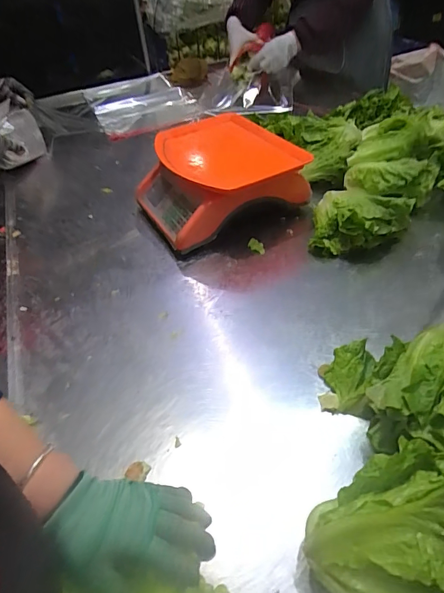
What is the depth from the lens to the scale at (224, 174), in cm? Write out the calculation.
Edge pixels: (146, 215), (305, 149)
Physical size across the line of sight: about 34.8 cm
Size in the image = sqrt((305 - 146)^2 + (215 - 149)^2) = 172 px
Focal length: about 410 px
Distance from the camera = focal length * physical size / size in the image = 410 * 34.8 / 172 = 83.0 cm
